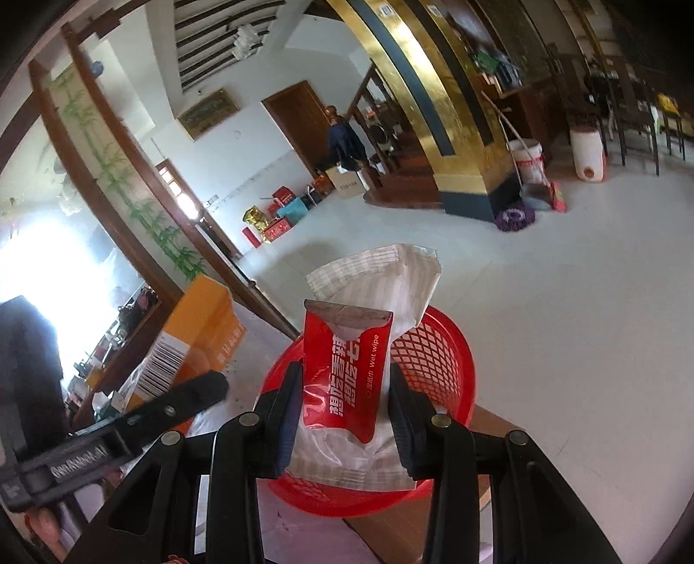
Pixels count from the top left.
The red wet-wipe packet is approximately three centimetres in width.
Ranking the red basket and the red wet-wipe packet by depth, the farther comes out as the red basket.
The actual distance between the red wet-wipe packet at x=345, y=339 and the red basket at x=434, y=359 is close to sixteen centimetres.
